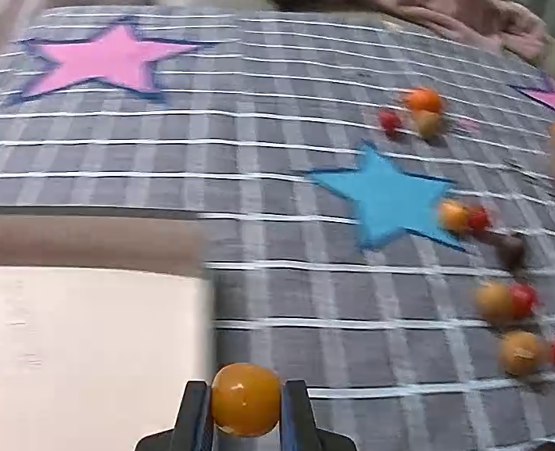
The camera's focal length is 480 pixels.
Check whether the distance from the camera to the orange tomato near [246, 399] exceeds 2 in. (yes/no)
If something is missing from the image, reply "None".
Yes
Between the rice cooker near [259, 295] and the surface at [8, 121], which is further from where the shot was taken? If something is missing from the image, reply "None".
None
